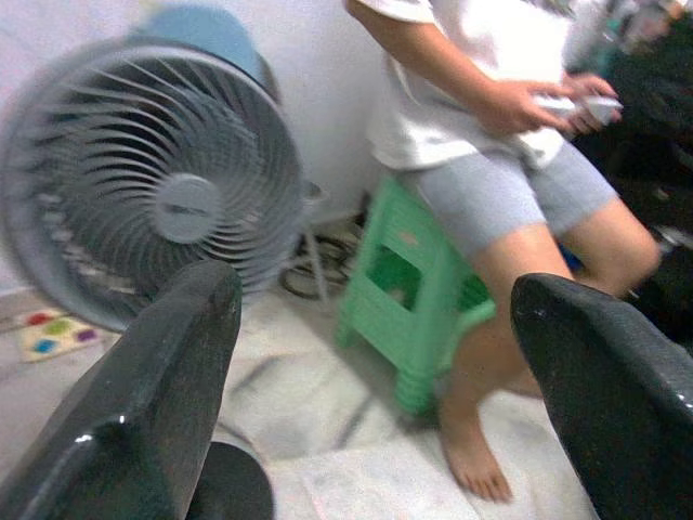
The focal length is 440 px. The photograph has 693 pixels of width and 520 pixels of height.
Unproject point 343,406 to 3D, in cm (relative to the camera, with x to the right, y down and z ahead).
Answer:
(-1.5, 34.4, 102.7)

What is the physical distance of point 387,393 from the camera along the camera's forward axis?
1.083 m

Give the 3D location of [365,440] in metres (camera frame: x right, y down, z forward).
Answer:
(0.033, 0.396, 0.962)

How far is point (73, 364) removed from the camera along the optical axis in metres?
1.008

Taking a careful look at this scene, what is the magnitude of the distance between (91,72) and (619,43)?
4.099ft

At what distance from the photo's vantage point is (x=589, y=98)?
2.721 ft

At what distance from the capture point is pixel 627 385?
0.064 m

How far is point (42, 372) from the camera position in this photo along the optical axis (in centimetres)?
97.8

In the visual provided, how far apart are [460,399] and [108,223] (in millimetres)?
750

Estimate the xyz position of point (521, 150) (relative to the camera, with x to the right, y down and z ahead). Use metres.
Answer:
(0.314, -0.202, 0.801)

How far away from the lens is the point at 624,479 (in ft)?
0.215

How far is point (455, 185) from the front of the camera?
2.498 ft

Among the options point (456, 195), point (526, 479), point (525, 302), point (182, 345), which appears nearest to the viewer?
point (182, 345)

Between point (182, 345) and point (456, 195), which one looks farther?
point (456, 195)

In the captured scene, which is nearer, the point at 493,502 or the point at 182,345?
the point at 182,345

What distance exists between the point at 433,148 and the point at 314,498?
69.8cm

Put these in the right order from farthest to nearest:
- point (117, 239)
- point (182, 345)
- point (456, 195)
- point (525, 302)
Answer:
point (456, 195) → point (117, 239) → point (525, 302) → point (182, 345)

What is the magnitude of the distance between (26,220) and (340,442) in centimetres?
77.9

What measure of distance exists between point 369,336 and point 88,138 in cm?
86.1

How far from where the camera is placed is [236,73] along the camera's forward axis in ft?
1.249

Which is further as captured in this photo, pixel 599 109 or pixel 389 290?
pixel 389 290

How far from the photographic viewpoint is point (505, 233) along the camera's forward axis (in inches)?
28.25

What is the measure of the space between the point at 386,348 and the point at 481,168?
0.498m
